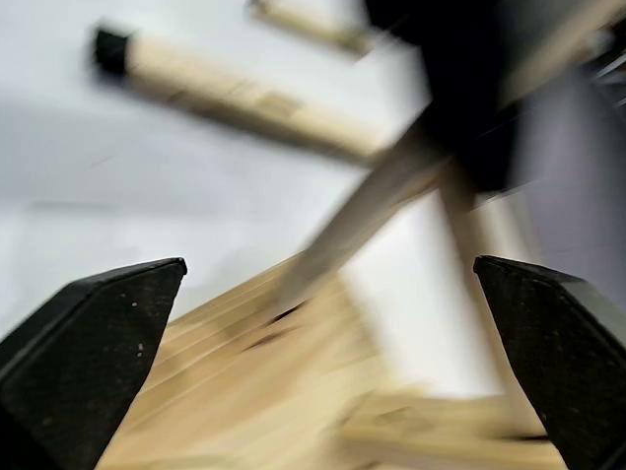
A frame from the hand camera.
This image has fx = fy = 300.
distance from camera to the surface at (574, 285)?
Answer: 2.5 inches
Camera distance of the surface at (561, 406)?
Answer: 2.5 inches
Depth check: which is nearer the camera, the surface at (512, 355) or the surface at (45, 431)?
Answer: the surface at (45, 431)
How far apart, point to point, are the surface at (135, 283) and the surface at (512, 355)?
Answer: 4.2 inches
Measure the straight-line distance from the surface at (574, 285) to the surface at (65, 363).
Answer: 4.2 inches
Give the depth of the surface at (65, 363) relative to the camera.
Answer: 2.3 inches
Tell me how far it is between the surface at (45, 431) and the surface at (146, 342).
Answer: 0.9 inches
